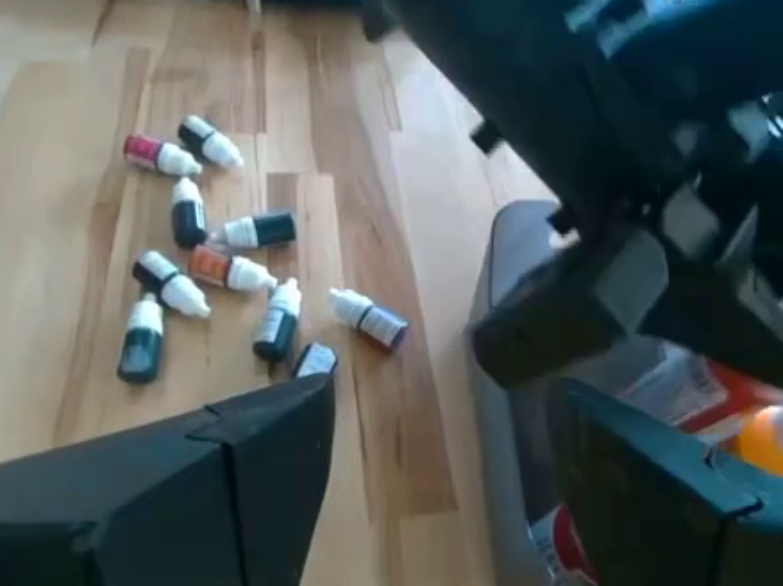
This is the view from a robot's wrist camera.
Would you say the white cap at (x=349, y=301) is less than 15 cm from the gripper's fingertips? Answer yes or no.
no
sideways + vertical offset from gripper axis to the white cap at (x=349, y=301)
left by 3.5 cm, then down by 5.7 cm
